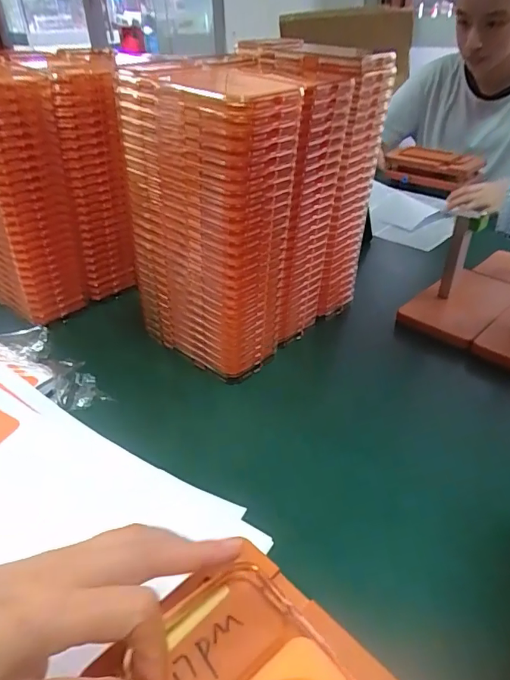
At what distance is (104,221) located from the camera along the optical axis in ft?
1.96

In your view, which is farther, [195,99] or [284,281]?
[284,281]

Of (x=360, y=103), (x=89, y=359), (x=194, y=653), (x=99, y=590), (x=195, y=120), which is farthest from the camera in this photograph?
(x=89, y=359)

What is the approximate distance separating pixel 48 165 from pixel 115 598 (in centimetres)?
46.6

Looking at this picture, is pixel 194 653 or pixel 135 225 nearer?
pixel 194 653

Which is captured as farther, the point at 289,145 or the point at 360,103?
the point at 360,103

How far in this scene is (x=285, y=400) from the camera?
464 millimetres

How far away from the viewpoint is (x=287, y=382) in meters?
0.48

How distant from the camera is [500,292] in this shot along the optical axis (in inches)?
24.22

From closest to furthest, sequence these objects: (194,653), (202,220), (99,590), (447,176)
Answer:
(99,590)
(194,653)
(202,220)
(447,176)

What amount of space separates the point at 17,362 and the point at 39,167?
214mm

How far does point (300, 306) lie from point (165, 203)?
0.20 meters

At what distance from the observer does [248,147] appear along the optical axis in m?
0.35

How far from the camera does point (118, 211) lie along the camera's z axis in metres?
0.59

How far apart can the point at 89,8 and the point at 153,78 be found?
764 mm

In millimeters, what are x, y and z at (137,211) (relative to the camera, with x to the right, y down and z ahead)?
(-120, -132, 472)

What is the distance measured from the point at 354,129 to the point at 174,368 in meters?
0.32

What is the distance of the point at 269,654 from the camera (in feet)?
0.71

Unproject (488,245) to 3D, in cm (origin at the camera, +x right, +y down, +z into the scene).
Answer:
(43.1, -17.4, 84.8)

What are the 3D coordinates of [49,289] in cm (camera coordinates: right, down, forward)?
(-25.7, -6.3, 57.7)

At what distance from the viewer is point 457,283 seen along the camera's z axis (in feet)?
2.05

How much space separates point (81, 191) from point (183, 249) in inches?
7.78

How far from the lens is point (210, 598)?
9.84 inches
